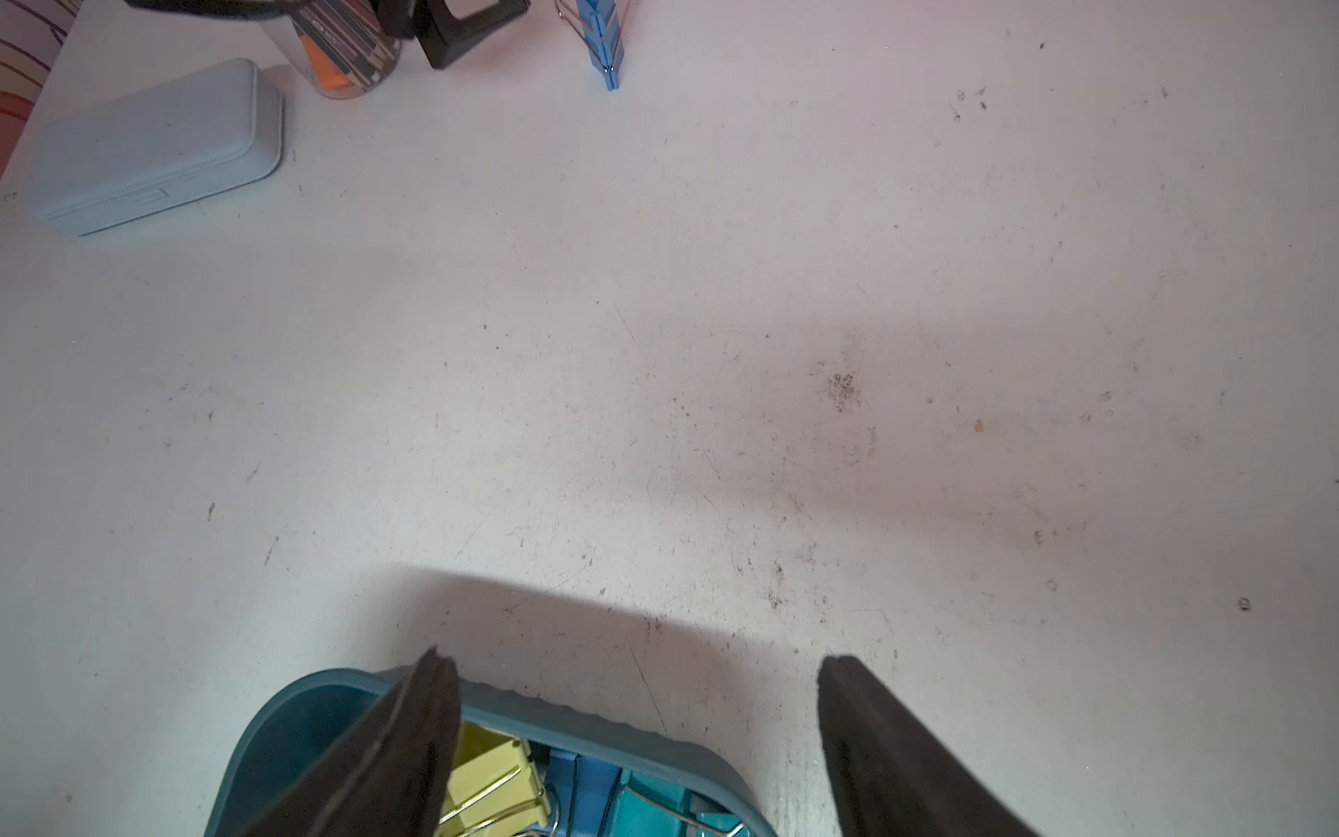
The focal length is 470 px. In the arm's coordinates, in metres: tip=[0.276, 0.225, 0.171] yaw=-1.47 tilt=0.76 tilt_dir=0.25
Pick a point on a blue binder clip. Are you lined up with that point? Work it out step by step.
Blue binder clip: pixel (602, 47)
Spot straight below the gripper: (694, 612)
Offset right in the image: about -0.054 m
Offset up in the image: about 0.334 m
Image right, in the arm's axes = (cos(yaw), sin(yaw)) = (cos(-1.47), sin(-1.47)) = (0.101, -0.995)
Image up, in the arm's axes = (-sin(yaw), cos(yaw)) = (0.995, 0.101)
Move = offset right * image right + offset up * image up = -0.054 * (0.101, -0.995) + 0.334 * (0.995, 0.101) = (0.327, 0.087) m
Goal = tip + move = (0.276, 0.225) + (0.327, 0.087) = (0.603, 0.312) m
Length of the move = sqrt(0.327^2 + 0.087^2) = 0.338 m
Lined up (within 0.02 m)? 0.338 >= 0.02, so no
